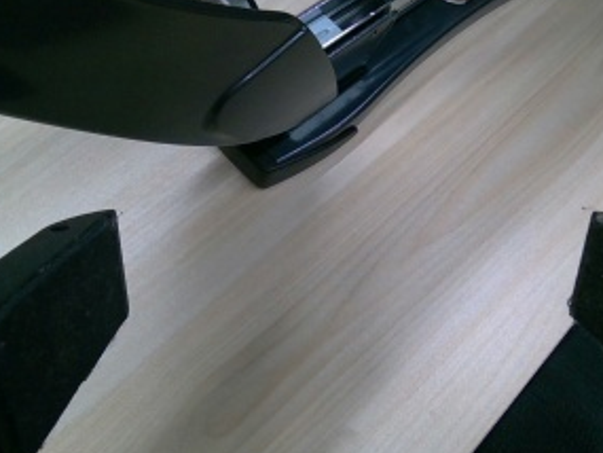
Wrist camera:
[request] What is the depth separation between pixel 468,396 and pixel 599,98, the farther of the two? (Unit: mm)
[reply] 52 mm.
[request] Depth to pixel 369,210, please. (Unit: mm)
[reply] 193 mm.
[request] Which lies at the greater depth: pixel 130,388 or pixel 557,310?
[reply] Pixel 557,310.
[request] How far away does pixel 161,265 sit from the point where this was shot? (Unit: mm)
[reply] 177 mm.
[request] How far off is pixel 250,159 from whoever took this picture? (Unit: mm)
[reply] 184 mm.
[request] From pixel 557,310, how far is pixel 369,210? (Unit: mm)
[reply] 89 mm.
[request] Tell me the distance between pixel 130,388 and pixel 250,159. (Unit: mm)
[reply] 95 mm.
